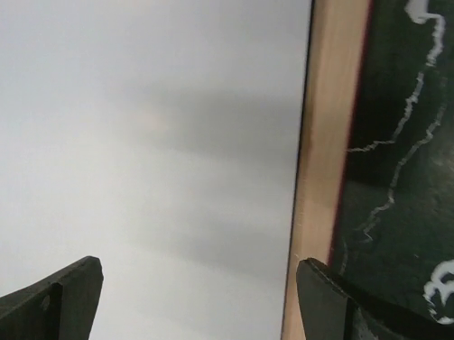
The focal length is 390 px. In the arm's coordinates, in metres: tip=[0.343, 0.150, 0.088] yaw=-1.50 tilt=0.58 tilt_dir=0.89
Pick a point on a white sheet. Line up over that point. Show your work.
White sheet: pixel (103, 113)
Where the gripper would land: (260, 195)
Gap right in the picture ≈ -0.095 m
Gap up in the picture ≈ 0.035 m
Picture right, in the arm's axes = (cos(yaw), sin(yaw)) = (cos(-1.50), sin(-1.50)) = (0.071, -0.997)
Picture up, in the arm's axes = (-sin(yaw), cos(yaw)) = (0.997, 0.071)
Move = gap right × picture right + gap up × picture up = -0.095 × (0.071, -0.997) + 0.035 × (0.997, 0.071) = (0.028, 0.097) m
New position = tip + move = (0.343, 0.150) + (0.028, 0.097) = (0.371, 0.247) m
Distance to move = √(0.028² + 0.097²) = 0.101 m
Lined up before the move (within 0.02 m)? 0.101 ≥ 0.02, so no
